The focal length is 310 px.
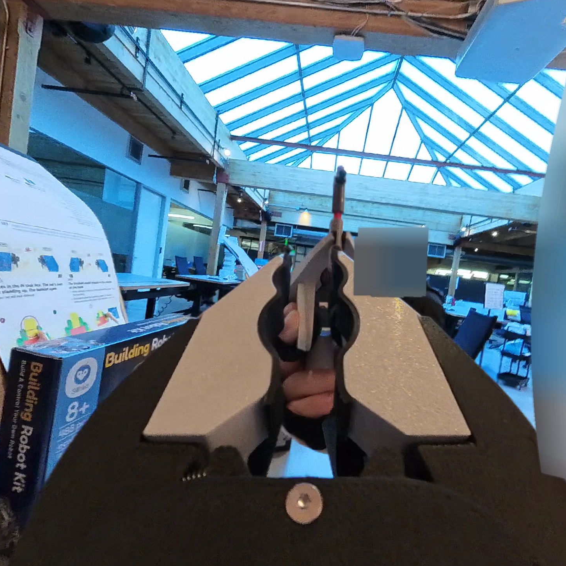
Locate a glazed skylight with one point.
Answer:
[364,112]

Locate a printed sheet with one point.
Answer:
(40, 234)

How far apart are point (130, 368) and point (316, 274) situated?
14.99 inches

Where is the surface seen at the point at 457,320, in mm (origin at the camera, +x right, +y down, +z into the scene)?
(2401, 515, 4046)

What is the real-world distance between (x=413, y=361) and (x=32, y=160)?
819 millimetres

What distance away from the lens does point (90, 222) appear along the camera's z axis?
64.9cm

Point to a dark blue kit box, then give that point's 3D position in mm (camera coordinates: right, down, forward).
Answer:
[52, 416], at (-240, 143, 361)

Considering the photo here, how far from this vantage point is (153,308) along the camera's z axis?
3.72 metres

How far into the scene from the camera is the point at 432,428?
0.202ft

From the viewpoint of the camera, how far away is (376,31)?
2.28 meters

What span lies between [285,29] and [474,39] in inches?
54.61

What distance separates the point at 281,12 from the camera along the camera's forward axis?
238.2cm

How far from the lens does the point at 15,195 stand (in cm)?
50.1

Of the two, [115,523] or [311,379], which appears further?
[311,379]

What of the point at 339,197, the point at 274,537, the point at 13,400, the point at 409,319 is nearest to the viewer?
the point at 274,537

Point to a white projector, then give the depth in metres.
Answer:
(518, 31), 1.671 metres

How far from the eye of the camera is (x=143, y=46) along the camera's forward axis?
4.09 m

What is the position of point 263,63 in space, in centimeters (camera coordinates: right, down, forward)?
(-25.4, -338.4, 493.3)

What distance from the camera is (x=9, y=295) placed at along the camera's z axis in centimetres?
44.0

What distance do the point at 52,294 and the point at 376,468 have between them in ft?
1.90
